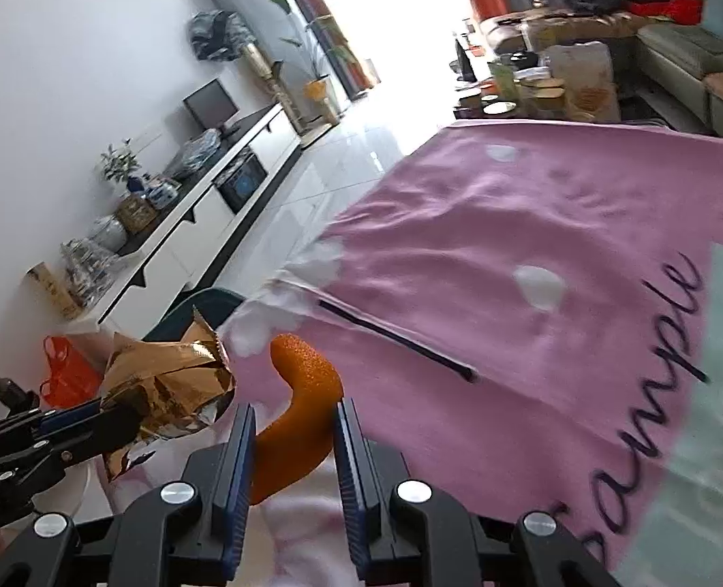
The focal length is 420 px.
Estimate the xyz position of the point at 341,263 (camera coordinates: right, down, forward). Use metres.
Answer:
(-0.014, -0.020, 0.286)

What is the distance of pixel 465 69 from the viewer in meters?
1.373

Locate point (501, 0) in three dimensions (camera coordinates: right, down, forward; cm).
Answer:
(124.3, -234.8, 264.4)

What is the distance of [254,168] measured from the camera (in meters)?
2.341

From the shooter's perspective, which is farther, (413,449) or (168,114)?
(168,114)

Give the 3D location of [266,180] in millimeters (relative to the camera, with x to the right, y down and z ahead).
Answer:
(-561, -697, 2444)

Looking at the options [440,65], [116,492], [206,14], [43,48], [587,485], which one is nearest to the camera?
[587,485]

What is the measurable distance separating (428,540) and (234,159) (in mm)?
2435

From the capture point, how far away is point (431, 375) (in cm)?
19.3

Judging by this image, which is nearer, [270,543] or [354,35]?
[270,543]

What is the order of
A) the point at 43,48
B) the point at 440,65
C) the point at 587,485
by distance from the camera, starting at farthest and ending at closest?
the point at 440,65 → the point at 43,48 → the point at 587,485

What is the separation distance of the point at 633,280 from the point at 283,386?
0.645ft

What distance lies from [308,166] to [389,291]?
8.560ft

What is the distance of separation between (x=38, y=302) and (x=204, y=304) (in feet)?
5.201

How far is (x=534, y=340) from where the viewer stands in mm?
185

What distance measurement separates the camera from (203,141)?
2.269 metres

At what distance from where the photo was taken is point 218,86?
2575 mm

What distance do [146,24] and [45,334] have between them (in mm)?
2143

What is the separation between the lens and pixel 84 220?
1.712 meters

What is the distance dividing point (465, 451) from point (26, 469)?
7.40 inches

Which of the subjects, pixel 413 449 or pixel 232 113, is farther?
pixel 232 113

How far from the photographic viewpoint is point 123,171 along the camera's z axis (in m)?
1.872

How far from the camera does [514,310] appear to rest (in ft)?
0.666
